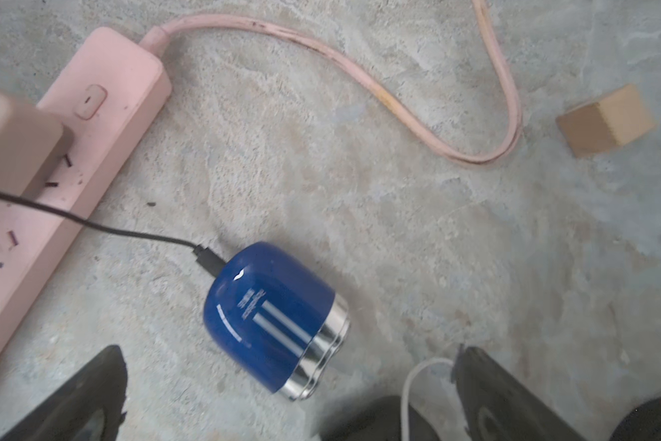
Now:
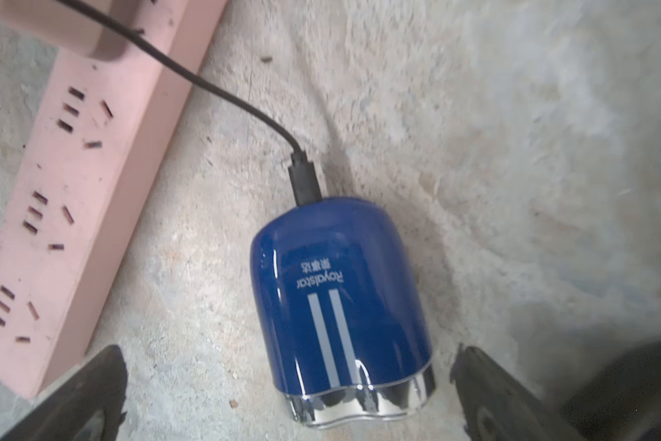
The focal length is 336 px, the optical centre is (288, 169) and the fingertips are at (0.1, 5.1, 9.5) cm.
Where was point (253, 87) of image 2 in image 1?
[138, 222]
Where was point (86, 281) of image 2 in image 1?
out of view
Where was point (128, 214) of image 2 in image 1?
[12, 321]
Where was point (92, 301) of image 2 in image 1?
out of view
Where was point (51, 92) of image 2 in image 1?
out of view
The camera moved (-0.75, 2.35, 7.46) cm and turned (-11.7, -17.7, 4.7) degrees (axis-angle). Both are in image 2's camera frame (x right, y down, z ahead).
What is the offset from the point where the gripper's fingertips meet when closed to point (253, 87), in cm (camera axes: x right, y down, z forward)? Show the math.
Same point in image 1: (138, 222)
Lens distortion: small, but non-square pixels can throw off triangulation
Depth by eye ≈ 14.4 cm
Right of the camera ≈ -1.5 cm
Down from the camera ≈ -3.3 cm
Offset = (right, down, depth) - fingertips = (-1.5, -3.3, 14.4) - (0.1, 5.1, 9.5) = (-1.6, -8.4, 4.9) cm
If I closed now, would that point be between the fingertips? no
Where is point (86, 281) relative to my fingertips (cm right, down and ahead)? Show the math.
Same point in image 1: out of view, so can't triangulate
Depth by eye ≈ 14.1 cm
Right of the camera ≈ -8.5 cm
Down from the camera ≈ 4.3 cm
Offset = (right, down, depth) - fingertips = (-8.5, 4.3, 14.1) - (0.1, 5.1, 9.5) = (-8.6, -0.8, 4.6) cm
If I closed now, would that point be between the fingertips? no
